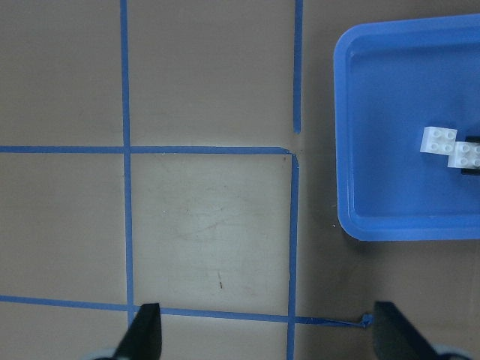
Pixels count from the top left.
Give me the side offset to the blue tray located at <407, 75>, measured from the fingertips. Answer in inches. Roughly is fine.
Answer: 8 inches to the right
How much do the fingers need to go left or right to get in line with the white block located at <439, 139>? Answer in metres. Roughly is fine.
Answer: 0.23 metres to the right
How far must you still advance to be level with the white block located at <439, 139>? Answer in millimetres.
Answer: approx. 279 millimetres
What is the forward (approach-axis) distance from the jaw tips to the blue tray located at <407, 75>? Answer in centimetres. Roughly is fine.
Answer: approx. 30 centimetres
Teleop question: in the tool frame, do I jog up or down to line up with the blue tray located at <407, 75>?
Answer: up
